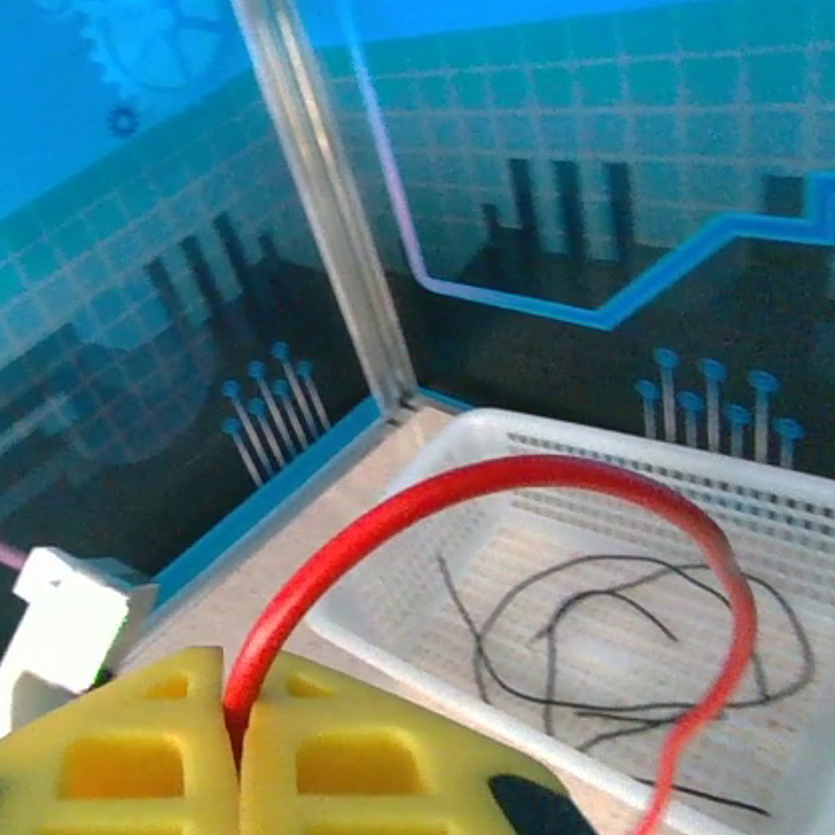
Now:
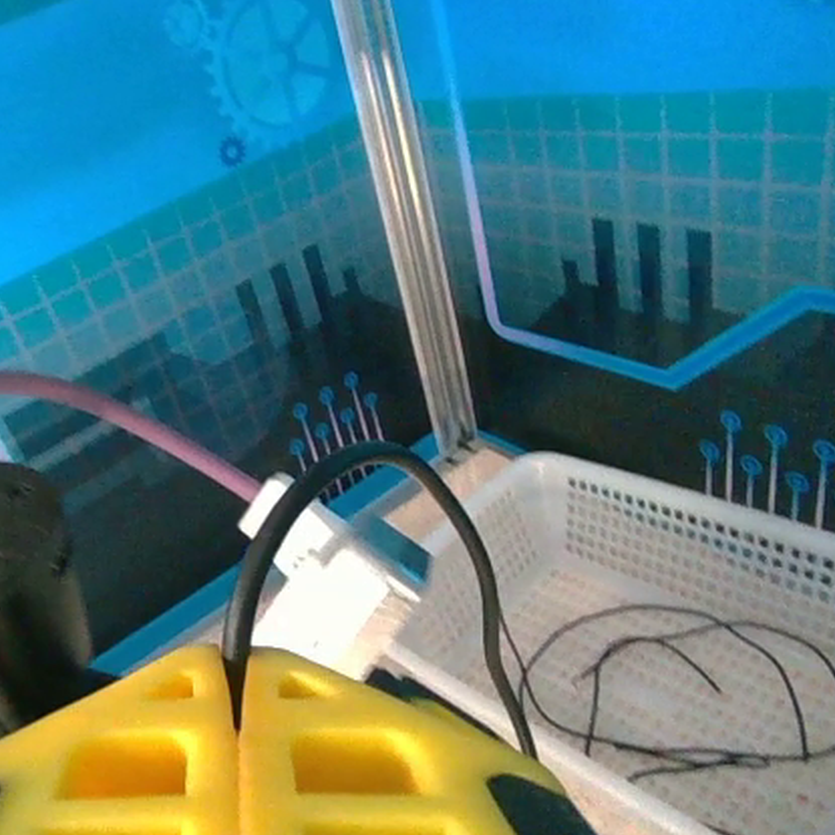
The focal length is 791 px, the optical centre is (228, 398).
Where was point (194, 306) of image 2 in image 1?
[102, 292]
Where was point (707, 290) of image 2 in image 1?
[630, 225]
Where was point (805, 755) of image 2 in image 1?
[764, 698]
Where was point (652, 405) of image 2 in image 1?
[587, 348]
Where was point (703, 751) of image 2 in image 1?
[662, 705]
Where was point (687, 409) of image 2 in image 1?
[621, 349]
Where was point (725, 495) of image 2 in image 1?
[666, 436]
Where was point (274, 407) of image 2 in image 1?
[202, 387]
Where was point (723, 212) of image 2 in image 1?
[639, 141]
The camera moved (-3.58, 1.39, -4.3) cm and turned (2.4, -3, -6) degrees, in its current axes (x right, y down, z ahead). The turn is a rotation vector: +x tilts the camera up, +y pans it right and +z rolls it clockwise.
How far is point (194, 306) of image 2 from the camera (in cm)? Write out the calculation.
Same point in image 1: (102, 292)
Lens distortion: small
Corrected for the turn = (102, 292) rotated by (-2.4, 3, 6) degrees = (154, 316)
Shift in x = 154 - 194 = -40 px
Pixels from centre = 154 - 228 = -74 px
Depth = (focal length × move right - pixels from centre × move ahead) / shift = (791 × (-3.58) - (-74) × (-4.3)) / (-40) = (-2831.78 - 318.2) / (-40) = -3149.98 / (-40) = 78.7 cm
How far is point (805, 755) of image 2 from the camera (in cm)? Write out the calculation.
Same point in image 1: (764, 698)
Lens distortion: too large to triangulate
Depth by eye ≈ 53.4 cm
